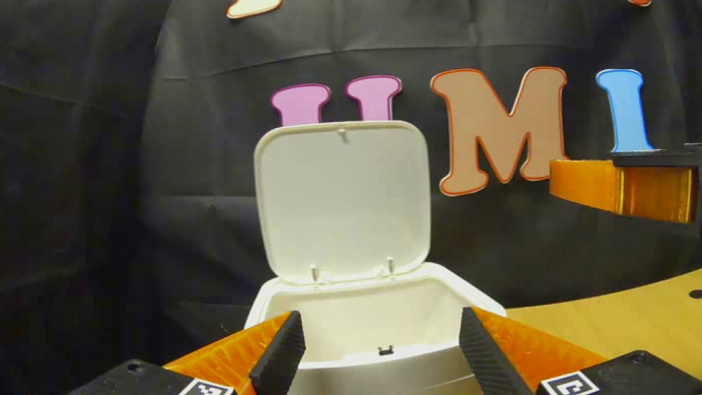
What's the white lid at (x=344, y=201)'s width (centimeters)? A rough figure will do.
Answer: 19 cm
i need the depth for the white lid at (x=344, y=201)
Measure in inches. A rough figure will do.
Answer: 13 in
